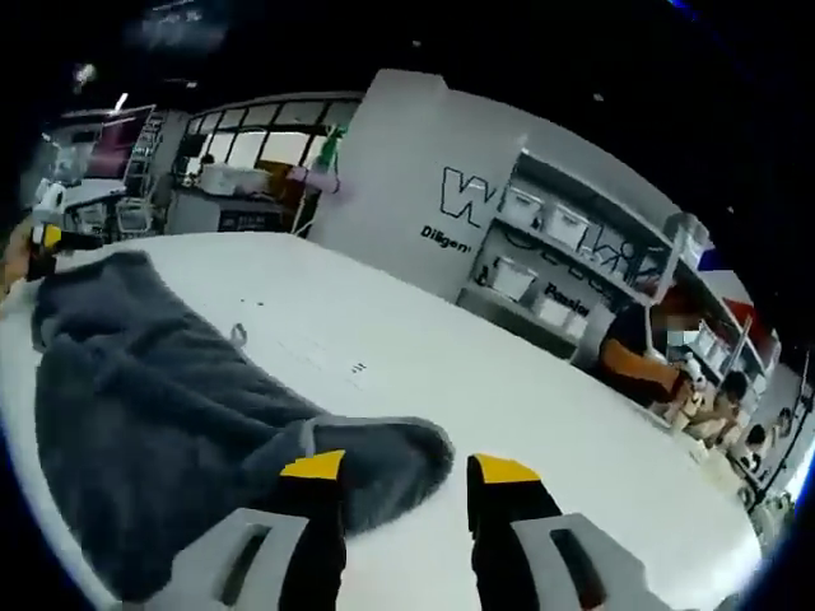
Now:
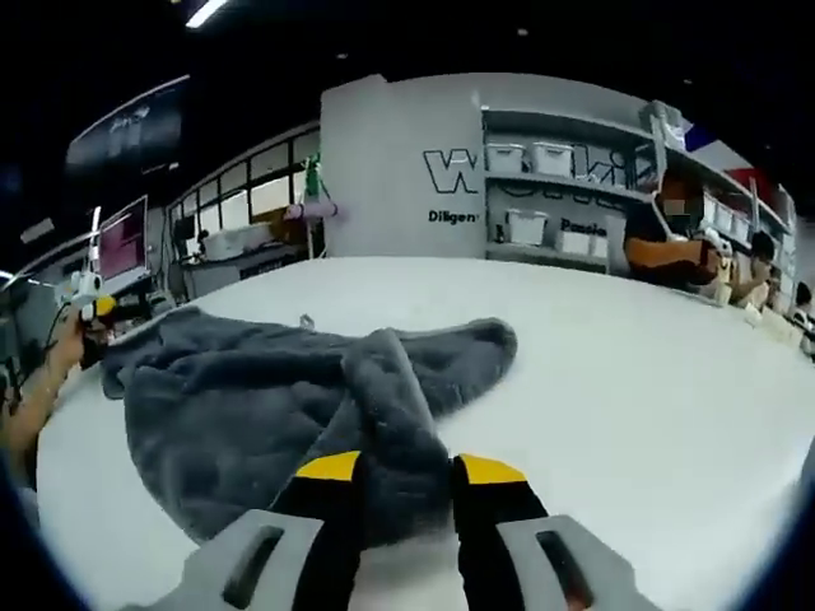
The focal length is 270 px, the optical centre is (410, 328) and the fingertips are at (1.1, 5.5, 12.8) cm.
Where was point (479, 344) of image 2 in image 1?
[410, 455]
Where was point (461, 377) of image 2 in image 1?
[377, 496]
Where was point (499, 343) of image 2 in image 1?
[432, 461]
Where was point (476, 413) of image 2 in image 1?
[382, 541]
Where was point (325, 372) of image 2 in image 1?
[233, 437]
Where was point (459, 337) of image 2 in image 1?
[392, 436]
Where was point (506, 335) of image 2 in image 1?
[443, 456]
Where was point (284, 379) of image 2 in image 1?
[188, 425]
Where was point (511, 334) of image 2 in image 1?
[449, 455]
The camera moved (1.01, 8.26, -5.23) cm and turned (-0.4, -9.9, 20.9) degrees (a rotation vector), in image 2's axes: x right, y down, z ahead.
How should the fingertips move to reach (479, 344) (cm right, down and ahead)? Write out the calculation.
In image 1: (410, 455)
Lens distortion: too large to triangulate
Estimated depth: about 26.9 cm
Right of the camera: about 7.1 cm
Down from the camera: about 1.7 cm
From the fingertips = (right, down, depth) - fingertips = (7.1, 1.7, 26.9) - (1.1, 5.5, 12.8) = (6.0, -3.8, 14.1) cm
Between the fingers? no
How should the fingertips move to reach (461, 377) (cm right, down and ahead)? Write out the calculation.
In image 1: (377, 496)
Lens distortion: too large to triangulate
Estimated depth: about 22.3 cm
Right of the camera: about 4.4 cm
Down from the camera: about 4.2 cm
From the fingertips = (right, down, depth) - fingertips = (4.4, 4.2, 22.3) - (1.1, 5.5, 12.8) = (3.3, -1.3, 9.5) cm
Between the fingers? no
